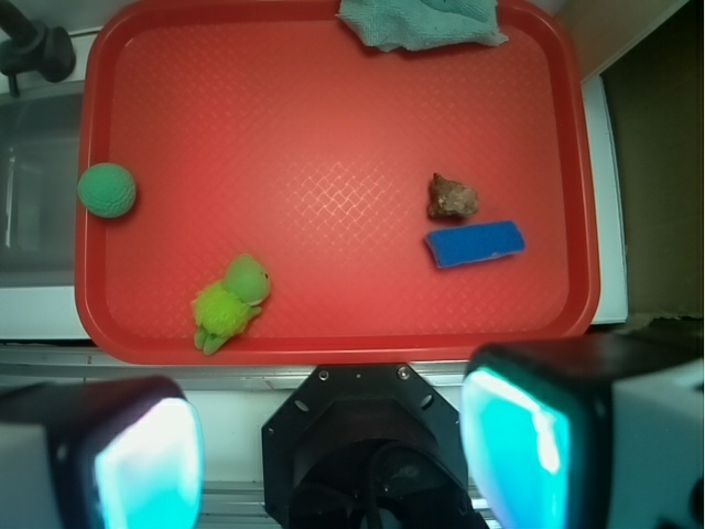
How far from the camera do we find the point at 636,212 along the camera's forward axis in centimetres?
29.3

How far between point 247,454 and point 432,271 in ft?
0.688

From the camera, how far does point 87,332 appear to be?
10.74 inches

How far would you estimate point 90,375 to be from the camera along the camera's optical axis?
290 mm

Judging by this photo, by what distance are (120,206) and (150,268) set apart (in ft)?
0.173

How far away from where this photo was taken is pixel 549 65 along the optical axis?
30.5cm

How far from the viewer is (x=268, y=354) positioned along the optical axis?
27.0cm

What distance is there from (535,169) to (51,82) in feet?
1.434

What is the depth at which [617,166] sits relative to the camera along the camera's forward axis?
12.06 inches

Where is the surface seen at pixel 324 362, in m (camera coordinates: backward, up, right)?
(-0.274, -0.069, -0.008)

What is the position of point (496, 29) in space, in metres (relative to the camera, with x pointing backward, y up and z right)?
(-0.299, 0.209, 0.140)

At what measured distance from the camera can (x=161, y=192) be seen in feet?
0.966

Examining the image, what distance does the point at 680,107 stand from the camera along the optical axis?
239mm

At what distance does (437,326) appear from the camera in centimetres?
29.0

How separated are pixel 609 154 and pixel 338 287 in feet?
0.889

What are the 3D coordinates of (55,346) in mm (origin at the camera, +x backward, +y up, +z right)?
(-294, -66, -238)

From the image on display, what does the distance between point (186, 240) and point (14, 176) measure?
0.586 feet

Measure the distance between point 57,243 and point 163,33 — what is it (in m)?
0.204
